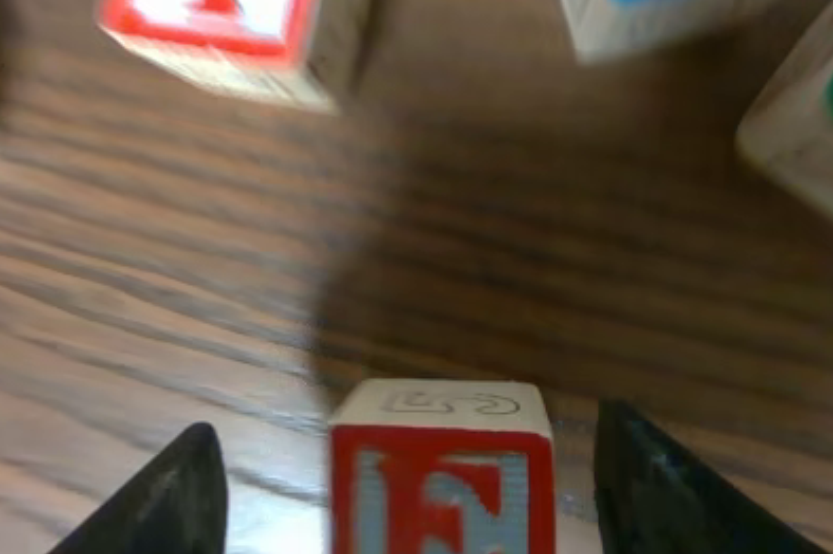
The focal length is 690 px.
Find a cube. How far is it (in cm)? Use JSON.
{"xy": [440, 445], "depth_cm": 8.7}
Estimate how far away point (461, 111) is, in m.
0.121
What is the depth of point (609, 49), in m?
0.114
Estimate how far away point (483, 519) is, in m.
0.086
